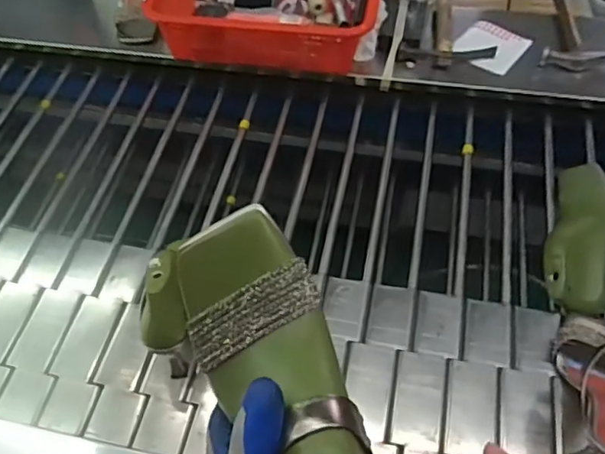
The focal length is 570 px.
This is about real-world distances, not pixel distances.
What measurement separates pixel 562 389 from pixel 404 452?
0.720 ft

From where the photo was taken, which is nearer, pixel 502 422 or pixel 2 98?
pixel 502 422

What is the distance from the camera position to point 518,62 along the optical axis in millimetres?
1094

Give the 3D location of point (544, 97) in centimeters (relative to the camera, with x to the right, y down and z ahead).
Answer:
(43.5, -23.0, 108.3)

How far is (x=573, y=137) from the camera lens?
1.034 m

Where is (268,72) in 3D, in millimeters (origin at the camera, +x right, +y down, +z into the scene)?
(-70, -303, 1157)

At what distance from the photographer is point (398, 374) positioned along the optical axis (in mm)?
728

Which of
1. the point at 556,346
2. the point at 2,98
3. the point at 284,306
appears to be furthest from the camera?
the point at 2,98

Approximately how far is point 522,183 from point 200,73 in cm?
69.3

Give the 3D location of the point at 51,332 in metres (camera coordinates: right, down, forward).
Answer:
(-0.356, 0.149, 0.769)

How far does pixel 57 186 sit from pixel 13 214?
8.8 cm

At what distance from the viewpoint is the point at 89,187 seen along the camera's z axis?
95.3 cm

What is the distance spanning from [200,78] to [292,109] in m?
0.194

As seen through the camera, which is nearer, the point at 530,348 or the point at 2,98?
the point at 530,348

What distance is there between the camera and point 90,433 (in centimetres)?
67.5

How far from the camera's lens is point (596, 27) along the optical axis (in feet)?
6.537

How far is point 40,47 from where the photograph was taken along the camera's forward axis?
1.194 metres

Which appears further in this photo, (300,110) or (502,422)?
(300,110)

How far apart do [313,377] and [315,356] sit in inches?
0.48

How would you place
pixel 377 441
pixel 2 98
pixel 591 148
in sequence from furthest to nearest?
pixel 2 98 > pixel 591 148 > pixel 377 441

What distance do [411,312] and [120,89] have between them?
0.713 meters

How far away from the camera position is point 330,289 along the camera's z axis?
0.813m

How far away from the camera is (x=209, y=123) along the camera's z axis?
1.064m
